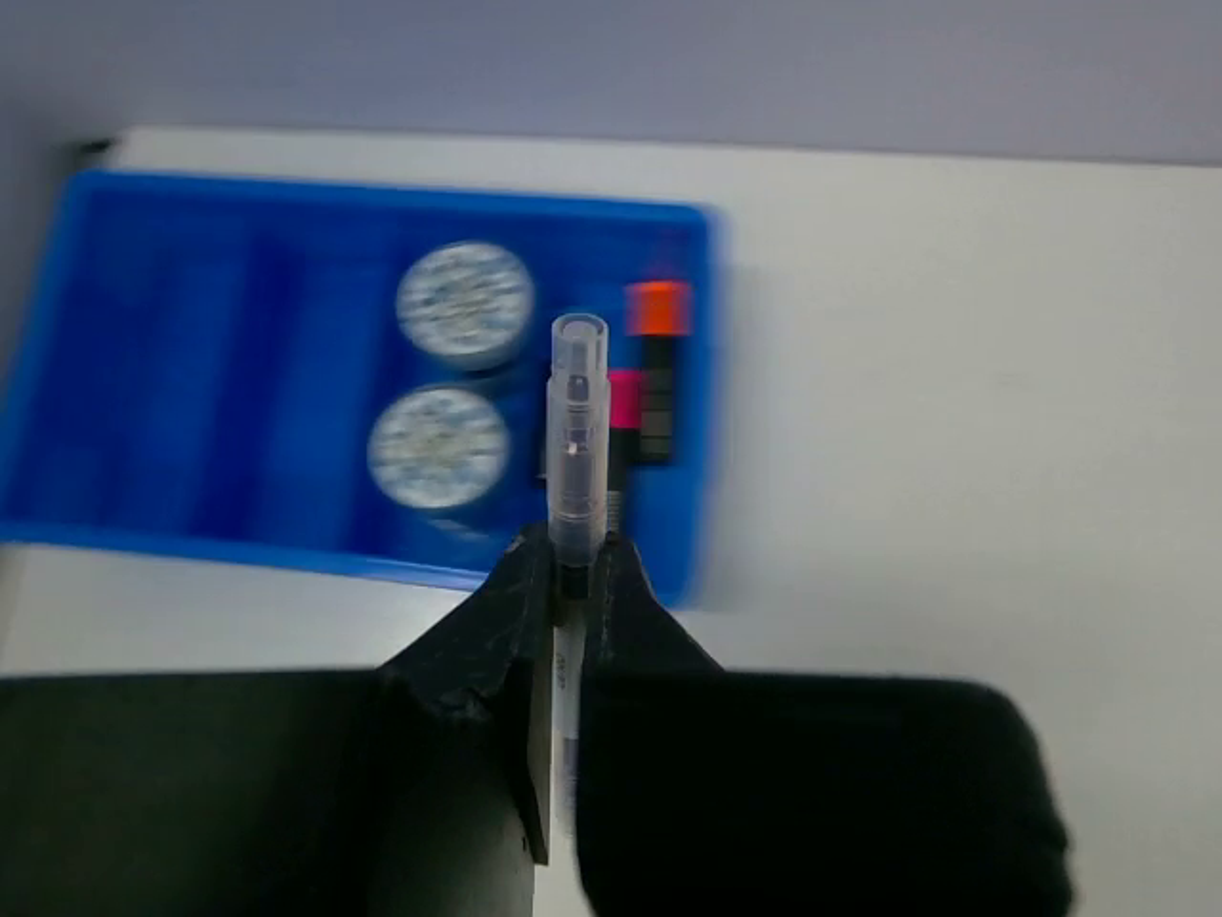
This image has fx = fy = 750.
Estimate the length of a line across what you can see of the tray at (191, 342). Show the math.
True size ≈ 33.4 cm
Edges: (21, 343), (713, 409)
Size in pixels = √((713 − 21)² + (409 − 343)²) = 695 px
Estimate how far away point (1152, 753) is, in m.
0.366
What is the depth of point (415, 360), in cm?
42.9
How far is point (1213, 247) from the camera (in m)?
0.415
